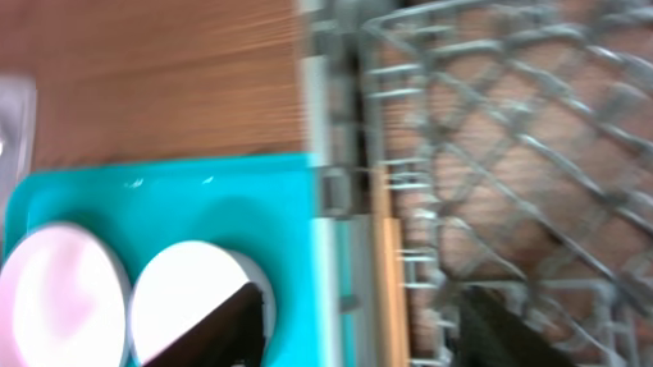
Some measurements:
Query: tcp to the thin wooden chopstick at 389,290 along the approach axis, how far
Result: roughly 155 mm
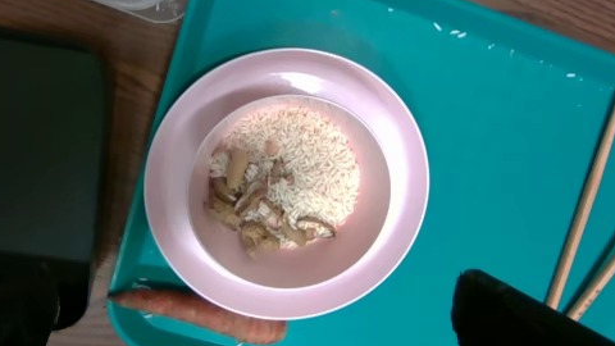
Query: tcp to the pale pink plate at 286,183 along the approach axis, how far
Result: roughly 156 mm
